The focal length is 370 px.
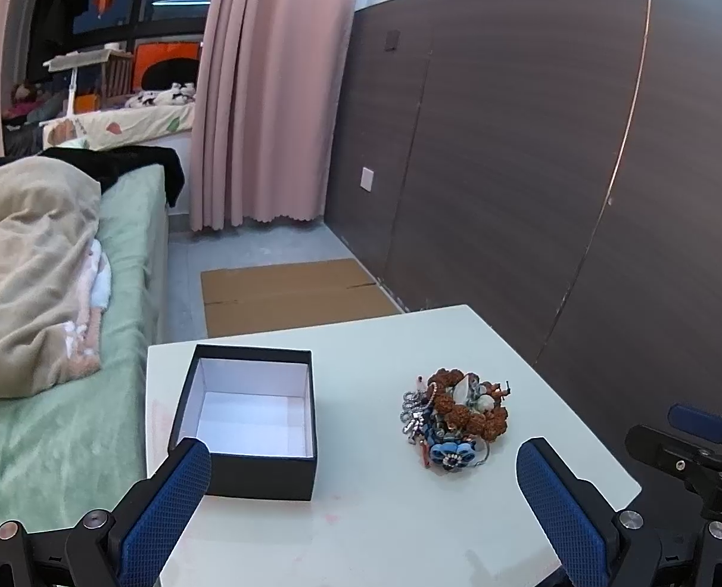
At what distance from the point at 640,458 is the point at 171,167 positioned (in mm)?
1483

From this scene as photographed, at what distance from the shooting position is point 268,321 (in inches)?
46.47

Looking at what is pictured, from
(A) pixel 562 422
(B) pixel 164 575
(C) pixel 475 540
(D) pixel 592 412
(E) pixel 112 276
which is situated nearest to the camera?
(B) pixel 164 575

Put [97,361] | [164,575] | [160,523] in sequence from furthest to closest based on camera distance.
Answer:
[97,361], [164,575], [160,523]

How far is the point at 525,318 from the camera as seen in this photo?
84.3 centimetres

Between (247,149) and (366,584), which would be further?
(247,149)

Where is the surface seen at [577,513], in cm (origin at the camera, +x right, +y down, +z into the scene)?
(5.0, 4.9, 6.1)

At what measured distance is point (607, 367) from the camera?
63.1cm

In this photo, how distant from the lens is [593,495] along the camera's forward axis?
2.57 inches

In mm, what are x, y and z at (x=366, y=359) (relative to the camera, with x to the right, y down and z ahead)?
(6, 75, 412)

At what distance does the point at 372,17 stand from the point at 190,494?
1.83m

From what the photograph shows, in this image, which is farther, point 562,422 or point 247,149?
point 247,149

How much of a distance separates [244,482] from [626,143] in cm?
81.6

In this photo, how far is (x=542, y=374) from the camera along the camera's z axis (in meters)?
0.79

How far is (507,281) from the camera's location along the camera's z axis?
2.922ft

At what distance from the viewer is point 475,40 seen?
0.86m

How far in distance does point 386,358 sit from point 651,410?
0.57 metres

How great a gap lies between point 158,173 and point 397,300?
3.219 feet

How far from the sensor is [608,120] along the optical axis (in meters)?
0.57

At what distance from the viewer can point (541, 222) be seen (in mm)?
775

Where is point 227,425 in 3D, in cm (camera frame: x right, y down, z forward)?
(-12.0, 11.6, 29.7)

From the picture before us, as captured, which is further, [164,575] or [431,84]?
[431,84]

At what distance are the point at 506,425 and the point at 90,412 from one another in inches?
16.20
